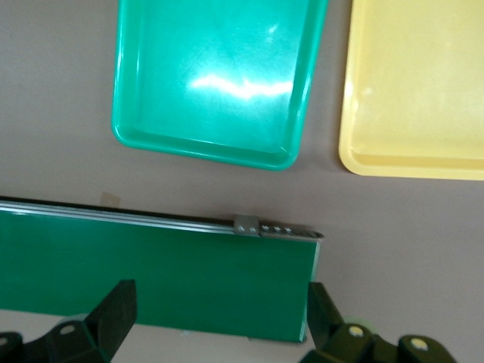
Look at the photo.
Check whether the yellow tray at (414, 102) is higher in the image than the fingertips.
Yes.

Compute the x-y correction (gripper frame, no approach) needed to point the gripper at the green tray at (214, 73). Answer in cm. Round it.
Go 3 cm left and 18 cm up.

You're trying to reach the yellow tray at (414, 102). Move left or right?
Going by the photo, right.

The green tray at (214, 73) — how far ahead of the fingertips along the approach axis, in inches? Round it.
Estimated 10 in.

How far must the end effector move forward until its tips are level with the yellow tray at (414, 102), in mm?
240 mm along the approach axis.

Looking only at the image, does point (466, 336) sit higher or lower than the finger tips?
Point (466, 336) is lower in the image.

